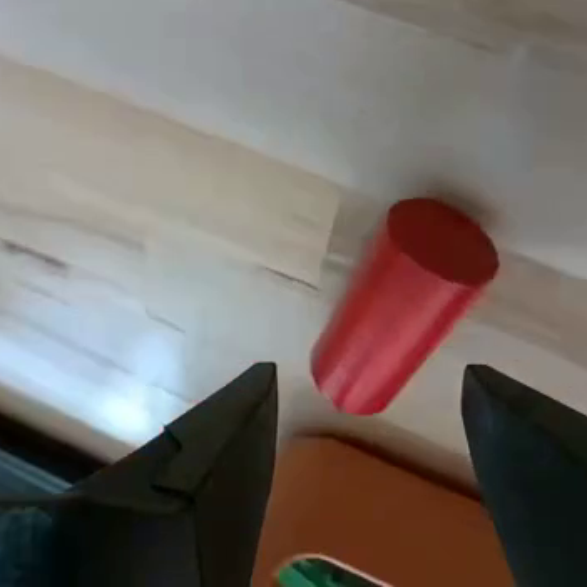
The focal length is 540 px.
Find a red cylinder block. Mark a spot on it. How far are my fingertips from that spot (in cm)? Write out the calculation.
Where the fingertips would meet: at (374, 386), depth ≈ 11.0 cm
Red cylinder block: at (428, 270), depth ≈ 11.9 cm
Forward = object depth − fingertip depth = 11.9 − 11.0 = 0.9 cm
Right of the fingertips ≈ 1.3 cm
Down from the fingertips ≈ -2.4 cm
Total distance = √(forward² + right² + down²) = √(0.9² + 1.3² + (-2.4)²) = 2.9 cm
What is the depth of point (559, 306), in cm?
14.6
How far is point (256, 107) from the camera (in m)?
0.14
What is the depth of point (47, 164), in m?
0.19
